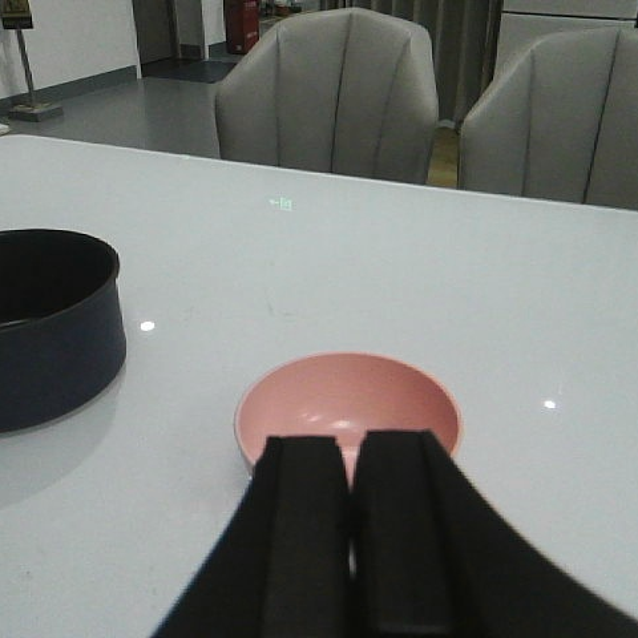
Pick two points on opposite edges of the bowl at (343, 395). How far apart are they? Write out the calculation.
Actual span: about 13.3 cm
Edges: (235, 415), (459, 415)
Apparent span = 459 - 235 = 224 px
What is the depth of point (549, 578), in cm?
7.8
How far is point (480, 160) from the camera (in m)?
1.198
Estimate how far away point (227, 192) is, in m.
0.881
